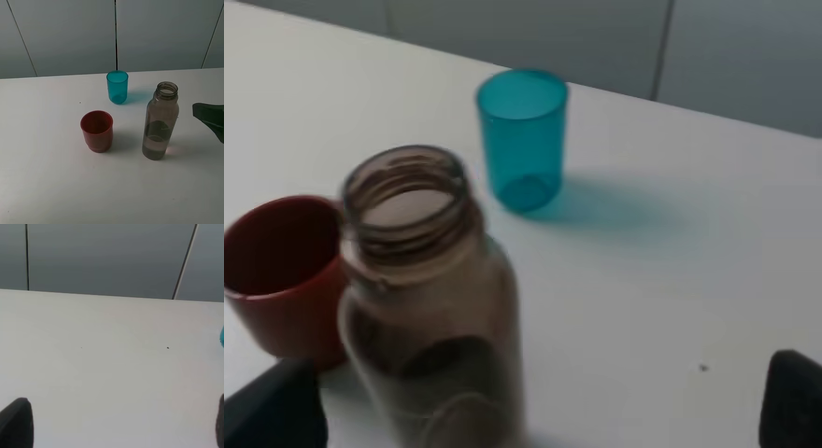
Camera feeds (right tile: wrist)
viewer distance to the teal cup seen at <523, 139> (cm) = 40
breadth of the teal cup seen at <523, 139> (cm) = 6
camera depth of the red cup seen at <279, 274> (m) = 0.36
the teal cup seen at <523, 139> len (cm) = 11
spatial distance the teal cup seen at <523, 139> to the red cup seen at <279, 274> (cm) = 18
